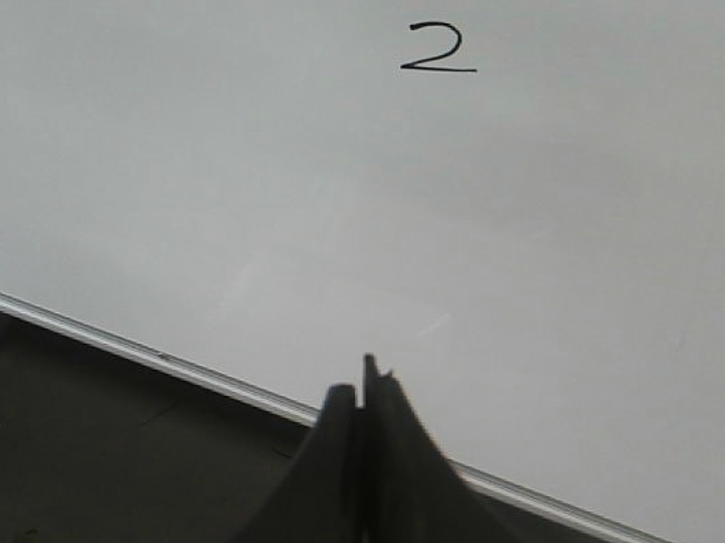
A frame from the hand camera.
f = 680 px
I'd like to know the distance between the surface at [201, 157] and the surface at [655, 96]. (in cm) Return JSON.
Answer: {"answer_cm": 29.2}
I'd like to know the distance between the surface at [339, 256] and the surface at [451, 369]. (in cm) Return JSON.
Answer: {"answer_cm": 11.2}
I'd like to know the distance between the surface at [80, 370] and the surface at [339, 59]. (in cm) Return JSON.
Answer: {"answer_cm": 109.3}
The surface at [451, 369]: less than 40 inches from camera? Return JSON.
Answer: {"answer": true}
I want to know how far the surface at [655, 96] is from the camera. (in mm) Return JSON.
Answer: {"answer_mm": 372}
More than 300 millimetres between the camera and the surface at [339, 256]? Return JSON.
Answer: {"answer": true}
